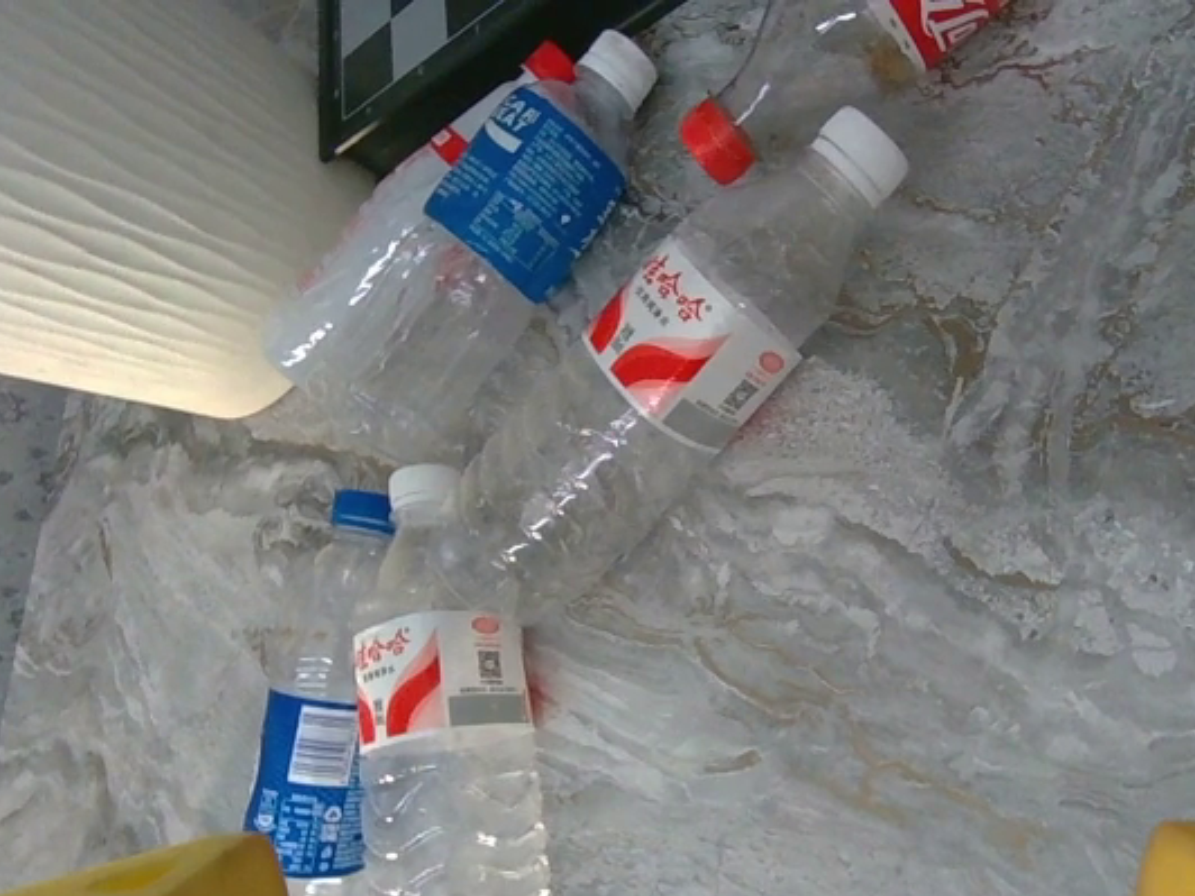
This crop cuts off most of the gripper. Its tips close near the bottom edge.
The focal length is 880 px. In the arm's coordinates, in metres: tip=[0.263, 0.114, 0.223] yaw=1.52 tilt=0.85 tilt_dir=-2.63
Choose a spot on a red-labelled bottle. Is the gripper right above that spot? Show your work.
Red-labelled bottle: at (823, 55)
Spot straight below the gripper: (1074, 792)
Offset right in the picture ≈ -0.060 m
Offset up in the picture ≈ 0.291 m
Picture right, in the arm's axes = (cos(yaw), sin(yaw)) = (cos(1.52), sin(1.52)) = (0.051, 0.999)
Picture up, in the arm's axes = (-sin(yaw), cos(yaw)) = (-0.999, 0.051)
Move = offset right · picture right + offset up · picture up = -0.060 · (0.051, 0.999) + 0.291 · (-0.999, 0.051) = (-0.294, -0.045) m
Target = tip + move = (0.263, 0.114) + (-0.294, -0.045) = (-0.031, 0.069) m
Length of the move = √((-0.294)² + (-0.045)²) = 0.297 m
Lined up (within 0.02 m)? 0.297 ≥ 0.02, so no
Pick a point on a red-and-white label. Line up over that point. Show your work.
Red-and-white label: at (697, 360)
Spot straight below the gripper: (1074, 792)
Offset right in the picture ≈ -0.092 m
Offset up in the picture ≈ 0.142 m
Picture right, in the arm's axes = (cos(yaw), sin(yaw)) = (cos(1.52), sin(1.52)) = (0.051, 0.999)
Picture up, in the arm's axes = (-sin(yaw), cos(yaw)) = (-0.999, 0.051)
Move = offset right · picture right + offset up · picture up = -0.092 · (0.051, 0.999) + 0.142 · (-0.999, 0.051) = (-0.147, -0.085) m
Target = tip + move = (0.263, 0.114) + (-0.147, -0.085) = (0.116, 0.029) m
Length of the move = √((-0.147)² + (-0.085)²) = 0.170 m
Lined up already (within 0.02 m)? 0.170 ≥ 0.02, so no
